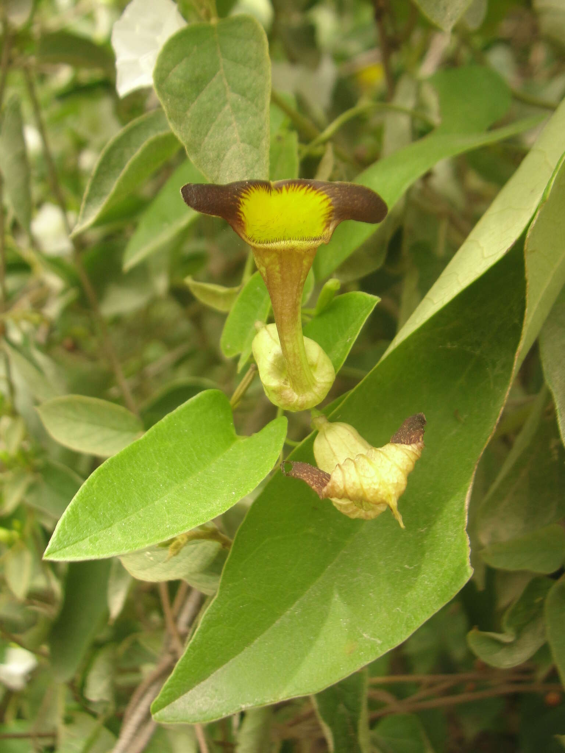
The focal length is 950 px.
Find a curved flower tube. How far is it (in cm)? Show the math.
Location: (287, 267)
Edges: (280, 181), (298, 410)
Apparent size = √((298 − 280)² + (410 − 181)²) = 230 px
Actual size ≈ 2.9 cm
Distance = focal length × actual size / apparent size = 950 × 2.9 / 230 = 12.0 cm
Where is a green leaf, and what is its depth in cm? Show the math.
Location: (345, 561)
Edges: (202, 720), (522, 257)
Apparent size = √((522 − 202)² + (720 − 257)²) = 563 px
Actual size ≈ 7.5 cm
Distance = focal length × actual size / apparent size = 950 × 7.5 / 563 = 12.7 cm
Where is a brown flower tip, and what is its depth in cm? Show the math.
Location: (286, 209)
Edges: (187, 203), (386, 212)
Apparent size = √((386 − 187)² + (212 − 203)²) = 199 px
Actual size ≈ 2.5 cm
Distance = focal length × actual size / apparent size = 950 × 2.5 / 199 = 11.9 cm
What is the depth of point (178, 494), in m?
0.12
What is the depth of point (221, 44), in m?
0.14
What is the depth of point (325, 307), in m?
0.13
